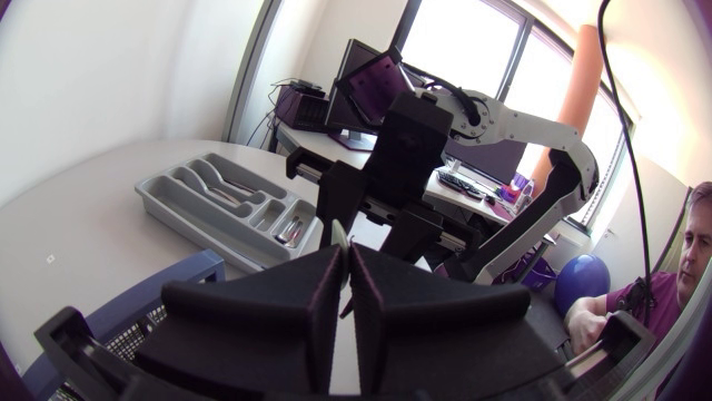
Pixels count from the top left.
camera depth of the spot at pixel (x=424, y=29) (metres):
1.95
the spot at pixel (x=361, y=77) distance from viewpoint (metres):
0.18
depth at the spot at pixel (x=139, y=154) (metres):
0.56
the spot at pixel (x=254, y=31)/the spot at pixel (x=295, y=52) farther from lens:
spot at pixel (x=295, y=52)
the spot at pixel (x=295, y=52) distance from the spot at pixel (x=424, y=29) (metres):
1.21
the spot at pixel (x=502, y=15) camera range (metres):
1.79
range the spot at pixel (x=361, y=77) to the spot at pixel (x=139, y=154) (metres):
0.73
